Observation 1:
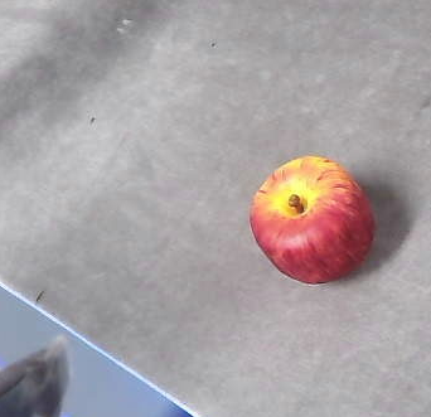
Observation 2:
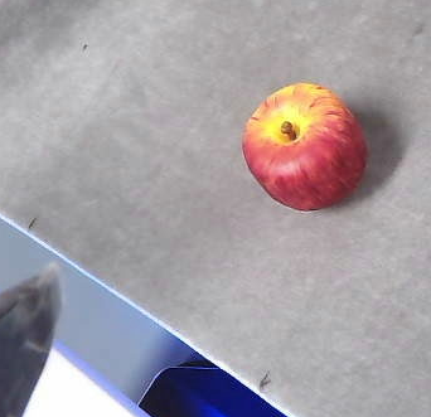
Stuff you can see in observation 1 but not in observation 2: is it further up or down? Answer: Up.
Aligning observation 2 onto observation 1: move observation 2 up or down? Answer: Down.
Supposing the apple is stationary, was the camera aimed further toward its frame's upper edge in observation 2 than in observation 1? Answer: No.
